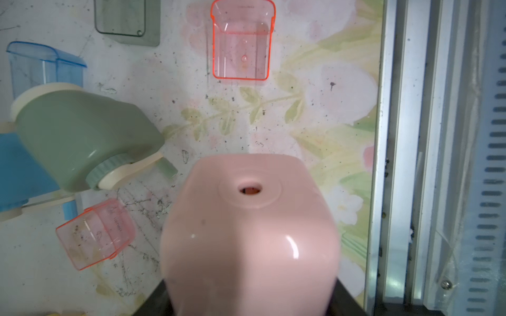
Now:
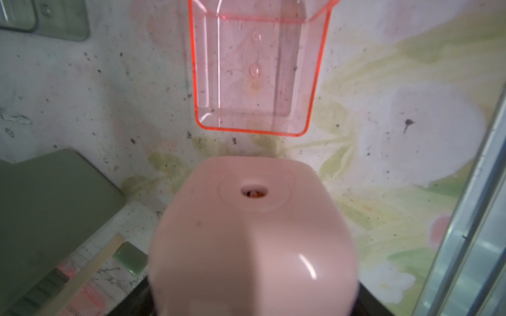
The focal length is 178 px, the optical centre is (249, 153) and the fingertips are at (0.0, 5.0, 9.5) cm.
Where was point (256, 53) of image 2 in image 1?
[245, 49]
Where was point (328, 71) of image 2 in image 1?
[283, 57]
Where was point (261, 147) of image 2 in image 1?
[249, 102]
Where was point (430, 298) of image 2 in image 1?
[378, 218]
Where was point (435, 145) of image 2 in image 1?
[351, 97]
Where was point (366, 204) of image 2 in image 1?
[317, 139]
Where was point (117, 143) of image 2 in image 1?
[164, 103]
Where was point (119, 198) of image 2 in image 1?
[160, 141]
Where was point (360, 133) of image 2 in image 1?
[306, 91]
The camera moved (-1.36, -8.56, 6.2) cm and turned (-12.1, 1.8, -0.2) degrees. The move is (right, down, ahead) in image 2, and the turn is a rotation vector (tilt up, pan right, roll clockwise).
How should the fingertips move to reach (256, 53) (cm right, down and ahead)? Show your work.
Match in image 1: (245, 49)
Lens distortion: small, but non-square pixels can throw off triangulation
Estimated depth ≈ 9.6 cm
Right of the camera ≈ 0.4 cm
Down from the camera ≈ -5.1 cm
Offset = (right, down, depth) − fingertips = (0.4, -5.1, 9.6) − (0.0, 5.0, 9.5) = (0.4, -10.1, 0.1) cm
Would closing now pinch that exact spot? no
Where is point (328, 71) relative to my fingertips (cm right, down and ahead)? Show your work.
Match in image 1: (283, 57)
Lens distortion: small, but non-square pixels can throw off triangulation
Estimated depth ≈ 9.7 cm
Right of the camera ≈ 4.3 cm
Down from the camera ≈ -4.2 cm
Offset = (right, down, depth) − fingertips = (4.3, -4.2, 9.7) − (0.0, 5.0, 9.5) = (4.3, -9.2, 0.2) cm
Would closing now pinch that exact spot? no
